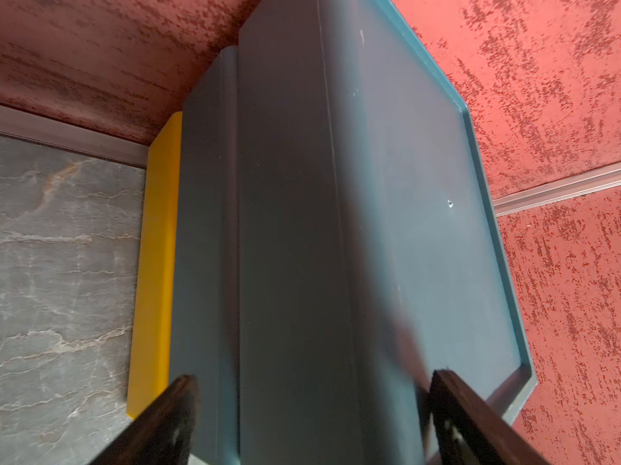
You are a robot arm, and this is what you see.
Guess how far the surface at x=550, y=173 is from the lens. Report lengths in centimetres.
52.6 cm
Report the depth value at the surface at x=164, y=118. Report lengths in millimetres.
257 mm
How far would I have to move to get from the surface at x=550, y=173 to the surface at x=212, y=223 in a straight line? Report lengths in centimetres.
62.9 cm
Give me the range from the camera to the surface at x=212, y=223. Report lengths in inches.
6.1 in
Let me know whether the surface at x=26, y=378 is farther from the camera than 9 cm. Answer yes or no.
yes
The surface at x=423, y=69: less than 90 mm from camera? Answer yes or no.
no
